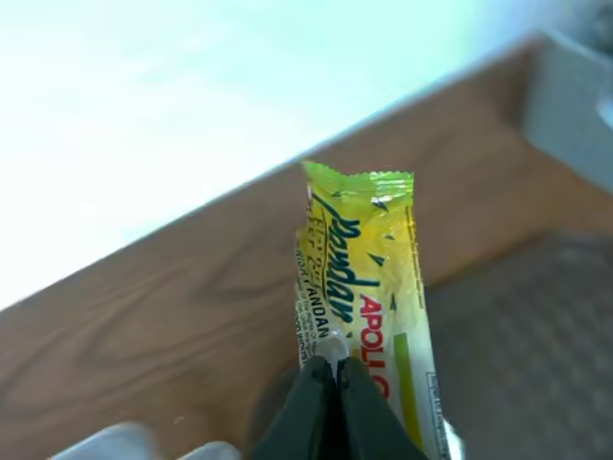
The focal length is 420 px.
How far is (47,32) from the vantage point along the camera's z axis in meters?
0.282

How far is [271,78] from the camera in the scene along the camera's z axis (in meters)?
0.365

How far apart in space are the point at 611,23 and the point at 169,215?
17.81 inches

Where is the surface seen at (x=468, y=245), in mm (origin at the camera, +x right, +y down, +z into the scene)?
(132, 13, 333)

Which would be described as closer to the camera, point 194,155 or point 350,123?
point 194,155

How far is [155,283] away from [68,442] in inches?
5.36

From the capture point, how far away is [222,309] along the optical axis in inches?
13.82

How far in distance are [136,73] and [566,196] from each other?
36.0 centimetres

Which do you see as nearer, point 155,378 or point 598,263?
point 598,263

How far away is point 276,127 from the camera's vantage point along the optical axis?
400mm

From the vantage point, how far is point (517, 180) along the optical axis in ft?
1.181

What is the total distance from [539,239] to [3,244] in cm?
44.6

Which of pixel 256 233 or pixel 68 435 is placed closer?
pixel 68 435

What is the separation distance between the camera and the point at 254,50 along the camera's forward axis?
0.344 meters

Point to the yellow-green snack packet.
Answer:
(364,267)

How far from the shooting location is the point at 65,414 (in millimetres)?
327

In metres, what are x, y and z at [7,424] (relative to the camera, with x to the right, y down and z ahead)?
(-0.233, 0.152, 0.334)

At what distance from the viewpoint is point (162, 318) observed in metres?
0.360
